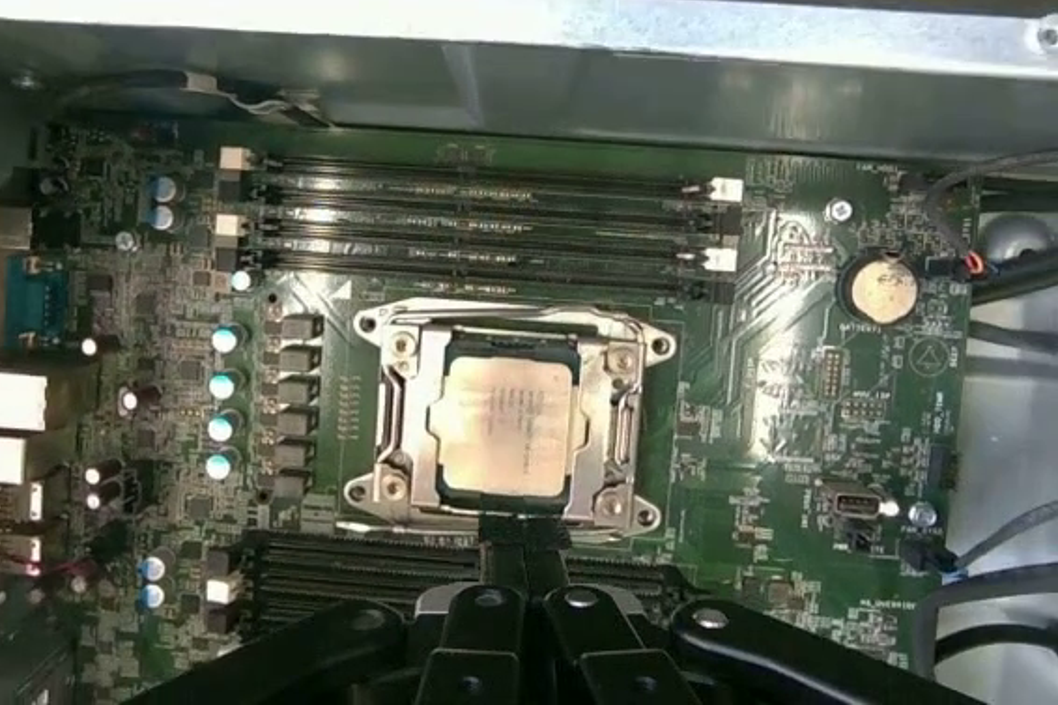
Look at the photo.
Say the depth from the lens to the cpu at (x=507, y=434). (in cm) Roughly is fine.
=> 23cm
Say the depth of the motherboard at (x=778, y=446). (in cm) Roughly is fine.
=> 24cm
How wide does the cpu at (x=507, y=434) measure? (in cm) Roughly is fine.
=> 5cm
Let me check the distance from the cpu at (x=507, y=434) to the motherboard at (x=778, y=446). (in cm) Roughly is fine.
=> 9cm
